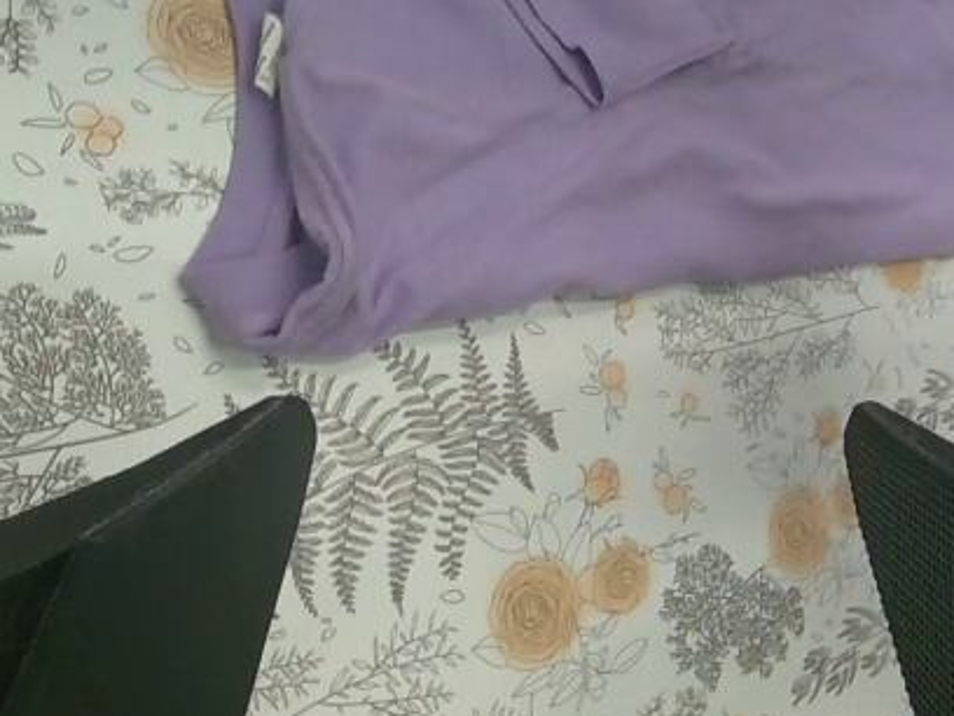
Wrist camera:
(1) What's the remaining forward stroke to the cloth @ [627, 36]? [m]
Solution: 0.270
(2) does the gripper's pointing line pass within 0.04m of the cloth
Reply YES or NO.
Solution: NO
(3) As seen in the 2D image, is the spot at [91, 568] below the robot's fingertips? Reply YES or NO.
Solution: YES
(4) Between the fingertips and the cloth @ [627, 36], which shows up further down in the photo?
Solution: the fingertips
